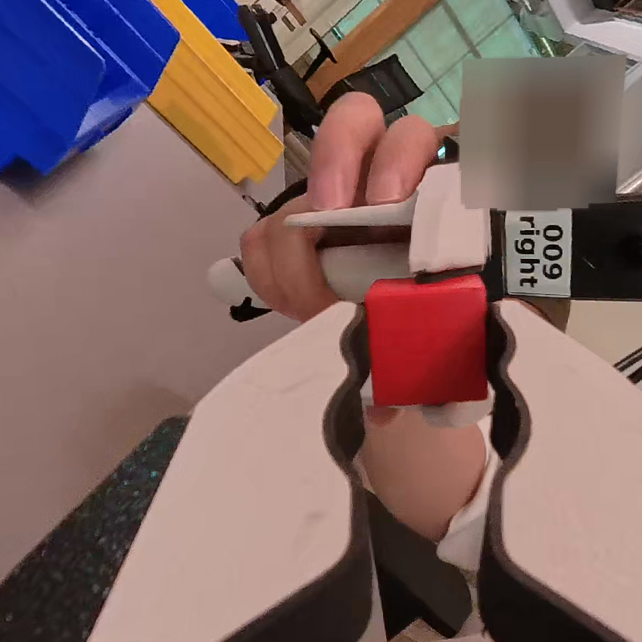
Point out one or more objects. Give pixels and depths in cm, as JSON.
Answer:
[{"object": "red block", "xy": [425, 346], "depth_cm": 12.4}, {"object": "yellow box", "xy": [216, 98], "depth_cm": 93.2}]

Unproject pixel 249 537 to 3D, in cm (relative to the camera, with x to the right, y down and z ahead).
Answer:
(-0.8, 2.6, 7.5)

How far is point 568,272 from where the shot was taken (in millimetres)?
254

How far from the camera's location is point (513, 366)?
0.099 meters

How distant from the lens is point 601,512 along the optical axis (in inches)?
2.76

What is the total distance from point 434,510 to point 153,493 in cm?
39.2

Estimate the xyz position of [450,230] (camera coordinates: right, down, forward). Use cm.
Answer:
(3.1, -2.0, 13.9)

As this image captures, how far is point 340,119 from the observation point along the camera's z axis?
0.216m

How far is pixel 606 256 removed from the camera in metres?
0.242

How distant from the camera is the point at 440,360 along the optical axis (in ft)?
0.409

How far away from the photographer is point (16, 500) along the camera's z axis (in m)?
0.264

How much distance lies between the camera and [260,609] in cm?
6.6
